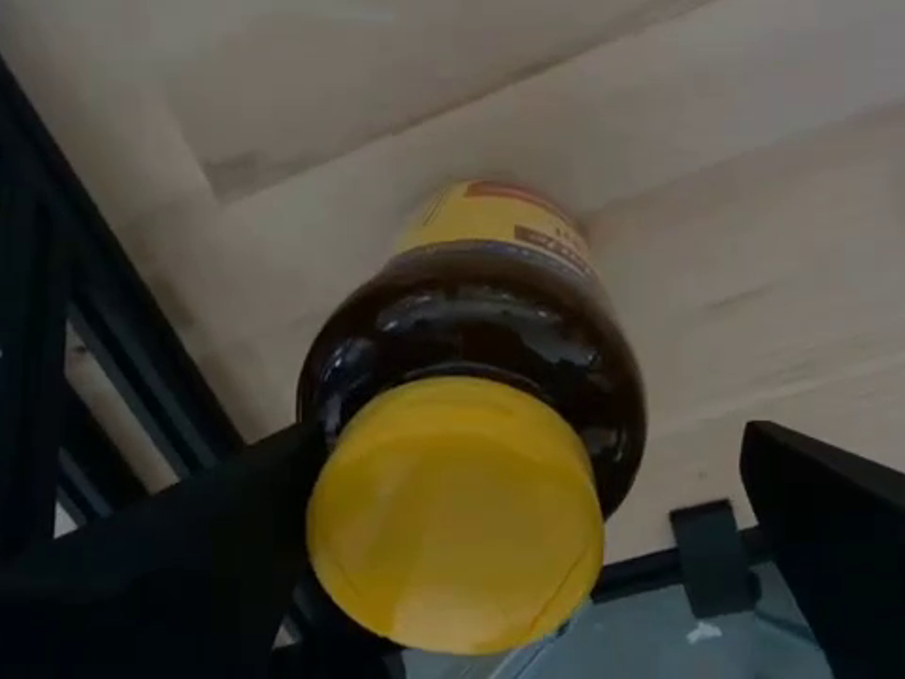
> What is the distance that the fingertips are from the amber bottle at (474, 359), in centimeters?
2.1 cm
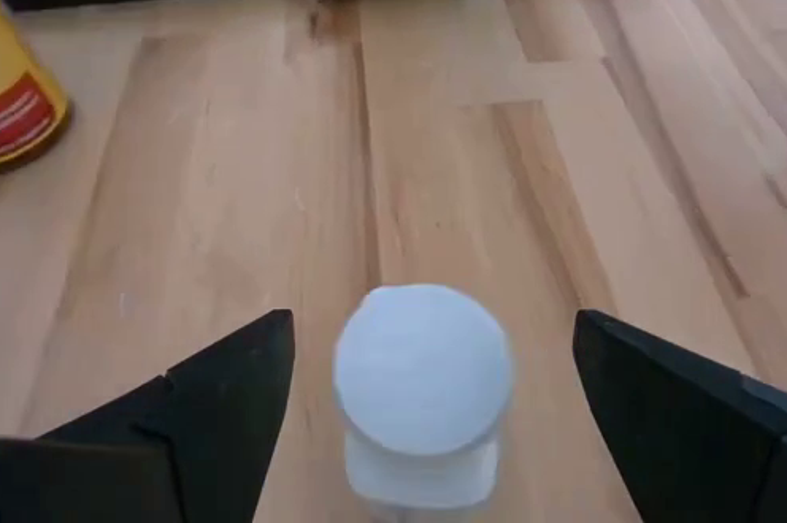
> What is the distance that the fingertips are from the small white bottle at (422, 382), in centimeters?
1.2 cm
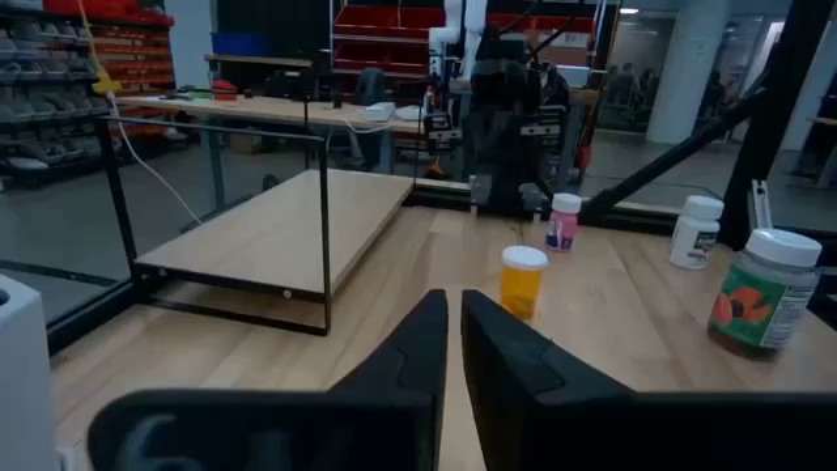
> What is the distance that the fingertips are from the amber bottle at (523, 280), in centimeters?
31.9 cm
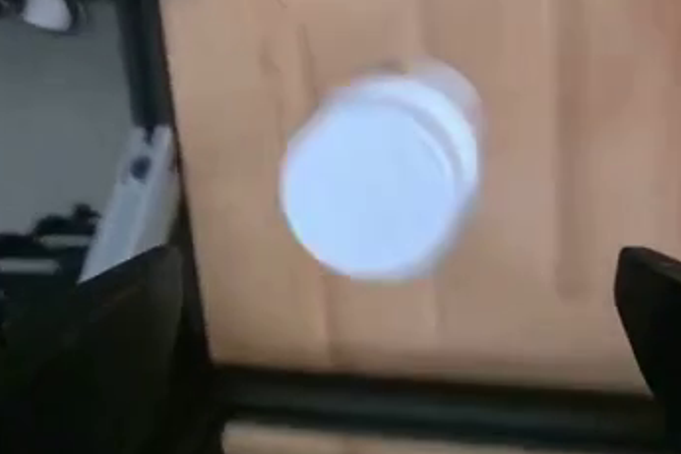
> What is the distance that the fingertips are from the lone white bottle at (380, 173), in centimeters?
4.3 cm
